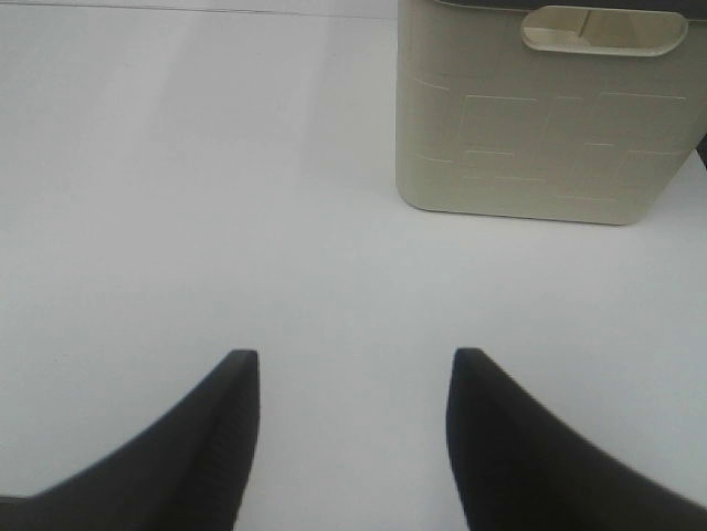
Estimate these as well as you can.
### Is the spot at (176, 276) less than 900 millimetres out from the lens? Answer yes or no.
Yes

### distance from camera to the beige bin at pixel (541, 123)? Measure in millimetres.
Along the camera's viewing axis, the beige bin at pixel (541, 123) is 353 millimetres out.

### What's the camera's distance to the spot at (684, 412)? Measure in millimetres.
The spot at (684, 412) is at a depth of 340 millimetres.

